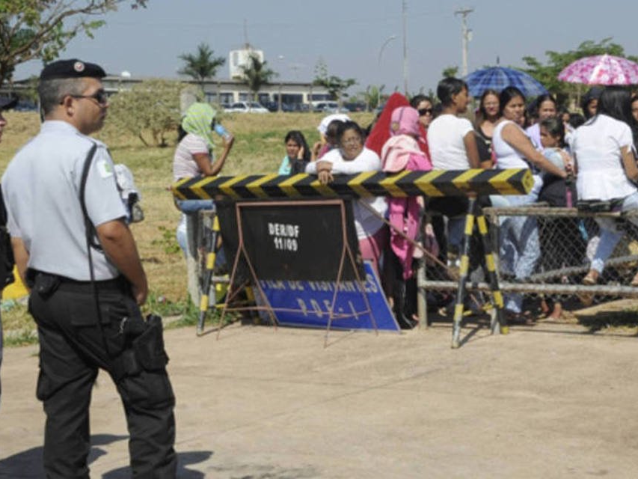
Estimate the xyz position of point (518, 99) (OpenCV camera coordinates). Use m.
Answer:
(1.71, -1.20, 10.27)

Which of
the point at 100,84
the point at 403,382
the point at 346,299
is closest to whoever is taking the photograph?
the point at 100,84

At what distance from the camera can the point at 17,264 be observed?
17.6ft

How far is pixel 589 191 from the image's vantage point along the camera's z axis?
29.5 feet

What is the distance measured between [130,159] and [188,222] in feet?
116

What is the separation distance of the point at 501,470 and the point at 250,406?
2108mm

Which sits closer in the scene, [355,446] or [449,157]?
[355,446]

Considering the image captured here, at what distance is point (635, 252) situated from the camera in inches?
424

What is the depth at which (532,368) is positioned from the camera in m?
8.04

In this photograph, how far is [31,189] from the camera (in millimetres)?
5076

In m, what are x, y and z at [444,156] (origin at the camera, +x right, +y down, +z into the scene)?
(1.04, -0.69, 9.92)

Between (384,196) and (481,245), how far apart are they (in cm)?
84

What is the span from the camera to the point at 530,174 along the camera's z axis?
8716 millimetres

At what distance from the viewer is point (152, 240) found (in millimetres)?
18479

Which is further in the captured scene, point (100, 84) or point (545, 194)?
point (545, 194)

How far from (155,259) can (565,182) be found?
7.33 m

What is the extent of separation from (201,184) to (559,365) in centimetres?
358

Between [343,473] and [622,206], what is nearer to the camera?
[343,473]

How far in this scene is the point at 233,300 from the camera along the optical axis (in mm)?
10408

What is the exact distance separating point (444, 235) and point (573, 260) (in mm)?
1211

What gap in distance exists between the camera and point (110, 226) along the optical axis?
16.1ft

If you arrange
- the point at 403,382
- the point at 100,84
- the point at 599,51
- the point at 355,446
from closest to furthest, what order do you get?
the point at 100,84
the point at 355,446
the point at 403,382
the point at 599,51

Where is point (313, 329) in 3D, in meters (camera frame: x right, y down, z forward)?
(-0.05, 0.75, 9.94)
